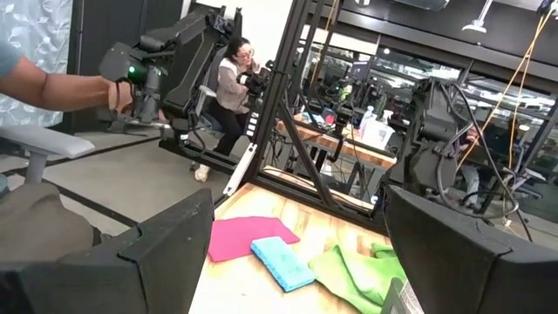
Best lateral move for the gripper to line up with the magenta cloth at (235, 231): left.
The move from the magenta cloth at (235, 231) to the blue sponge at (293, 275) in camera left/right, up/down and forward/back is 10.3 centimetres right, 4.5 centimetres down and 8.7 centimetres back.
